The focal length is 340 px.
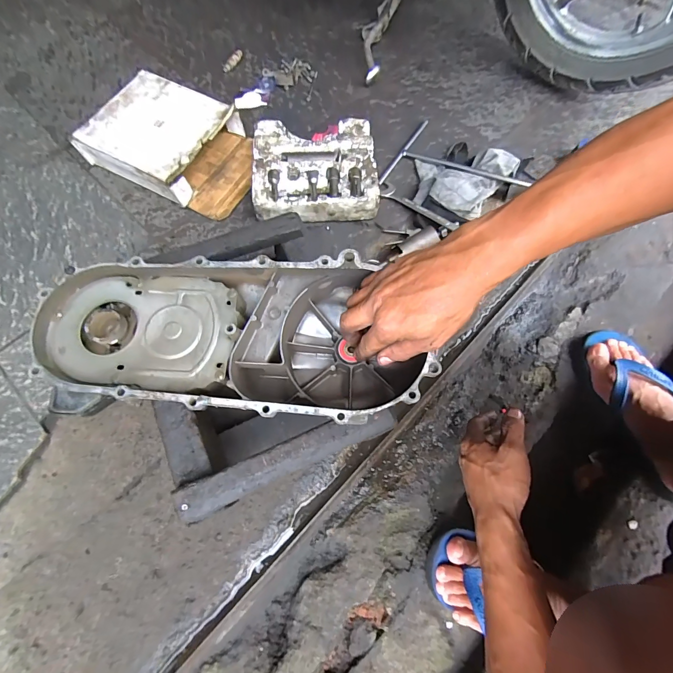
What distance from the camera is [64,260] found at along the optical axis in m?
0.58

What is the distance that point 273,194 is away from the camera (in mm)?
586

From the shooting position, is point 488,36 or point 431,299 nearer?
point 431,299

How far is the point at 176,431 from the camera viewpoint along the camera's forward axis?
0.38m

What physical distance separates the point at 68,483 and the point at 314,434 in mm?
375

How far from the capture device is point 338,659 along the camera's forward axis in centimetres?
48.6

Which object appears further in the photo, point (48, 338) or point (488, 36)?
point (488, 36)

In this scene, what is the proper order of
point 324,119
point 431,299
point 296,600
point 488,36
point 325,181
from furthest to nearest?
1. point 488,36
2. point 324,119
3. point 325,181
4. point 296,600
5. point 431,299

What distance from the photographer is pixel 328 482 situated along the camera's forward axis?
0.49 meters

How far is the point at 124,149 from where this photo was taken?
1.921 feet

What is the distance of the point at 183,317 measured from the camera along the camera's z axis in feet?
1.18

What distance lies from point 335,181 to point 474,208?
0.803 feet

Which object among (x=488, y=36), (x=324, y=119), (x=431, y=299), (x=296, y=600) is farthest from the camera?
(x=488, y=36)

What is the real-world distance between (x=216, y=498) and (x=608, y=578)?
538 millimetres

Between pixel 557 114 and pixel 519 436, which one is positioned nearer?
pixel 519 436

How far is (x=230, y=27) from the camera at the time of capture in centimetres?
81.0

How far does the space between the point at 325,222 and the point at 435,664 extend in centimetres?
69.4

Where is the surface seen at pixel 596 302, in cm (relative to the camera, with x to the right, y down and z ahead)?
(46.2, -6.1, 59.8)

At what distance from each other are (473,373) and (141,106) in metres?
0.77

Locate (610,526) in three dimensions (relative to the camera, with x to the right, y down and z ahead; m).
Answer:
(0.397, 0.276, 0.488)

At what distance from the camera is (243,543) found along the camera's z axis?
1.487ft

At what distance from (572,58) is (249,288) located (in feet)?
2.53

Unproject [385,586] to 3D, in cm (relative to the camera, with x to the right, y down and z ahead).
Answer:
(6.6, 33.6, 45.2)
